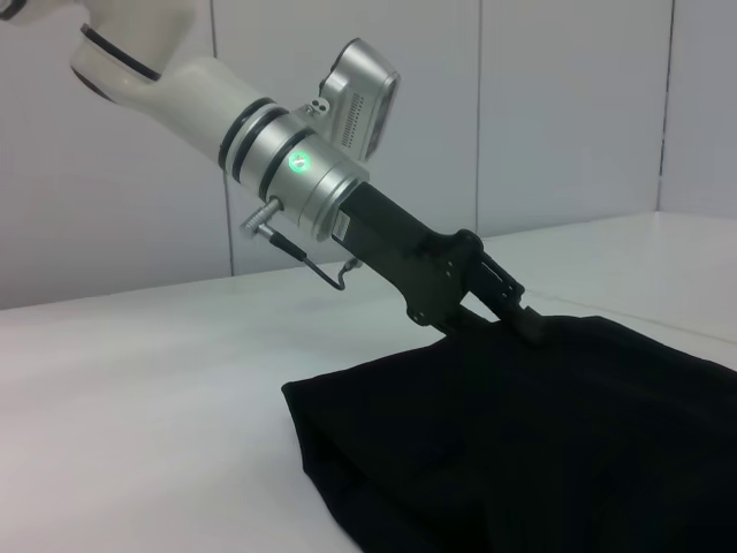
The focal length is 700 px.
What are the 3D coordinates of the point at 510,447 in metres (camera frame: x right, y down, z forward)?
(0.073, 0.092, 0.380)

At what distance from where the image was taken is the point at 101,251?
833 millimetres

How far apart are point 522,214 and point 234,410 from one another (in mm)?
790

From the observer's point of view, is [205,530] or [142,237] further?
[142,237]

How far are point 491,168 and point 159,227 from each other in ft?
1.698

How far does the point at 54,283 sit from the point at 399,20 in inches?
22.14

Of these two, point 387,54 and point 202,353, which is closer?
point 202,353

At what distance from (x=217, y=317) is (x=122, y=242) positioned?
234 millimetres

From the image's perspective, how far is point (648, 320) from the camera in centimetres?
62.6

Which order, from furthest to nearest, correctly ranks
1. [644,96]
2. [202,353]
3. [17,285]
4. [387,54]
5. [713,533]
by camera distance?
[644,96], [387,54], [17,285], [202,353], [713,533]

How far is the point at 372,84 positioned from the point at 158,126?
44.3 cm

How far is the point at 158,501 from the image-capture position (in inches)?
13.79

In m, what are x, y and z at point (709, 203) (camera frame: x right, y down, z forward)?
(0.564, -0.126, 1.187)

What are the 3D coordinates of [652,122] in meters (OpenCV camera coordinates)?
(0.483, -0.271, 1.228)

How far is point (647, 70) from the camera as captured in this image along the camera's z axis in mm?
1195

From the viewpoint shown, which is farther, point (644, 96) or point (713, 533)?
point (644, 96)

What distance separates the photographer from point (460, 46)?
3.346 ft

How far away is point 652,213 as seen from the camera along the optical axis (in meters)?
1.287

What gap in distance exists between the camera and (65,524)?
0.331 metres

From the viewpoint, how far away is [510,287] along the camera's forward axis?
1.500 feet

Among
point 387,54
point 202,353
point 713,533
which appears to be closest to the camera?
point 713,533

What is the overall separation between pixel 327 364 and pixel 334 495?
20.5cm

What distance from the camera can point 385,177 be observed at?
101.3cm
